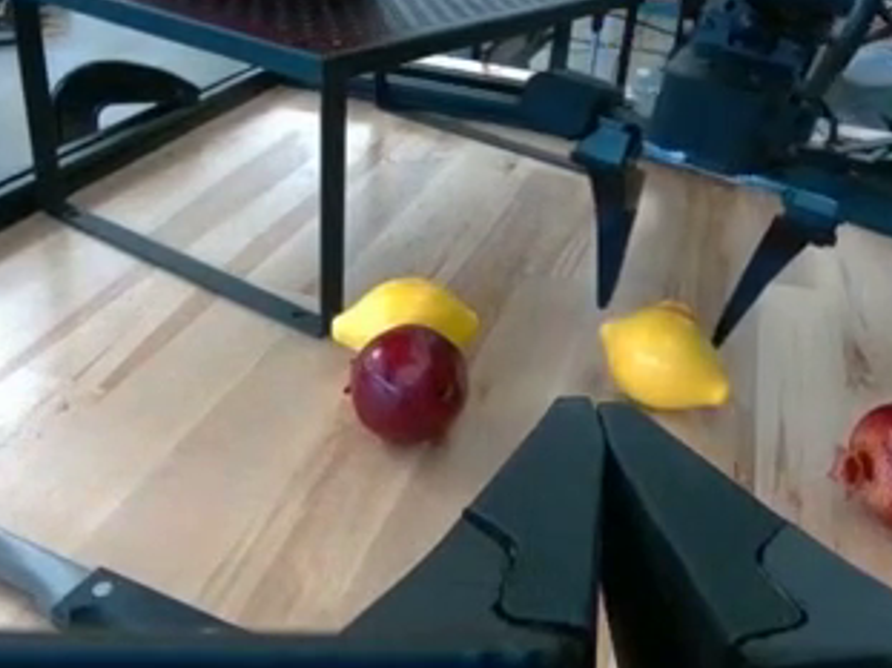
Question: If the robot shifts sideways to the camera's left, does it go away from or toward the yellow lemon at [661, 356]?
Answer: away from

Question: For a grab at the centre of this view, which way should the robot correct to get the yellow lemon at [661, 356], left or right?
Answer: right

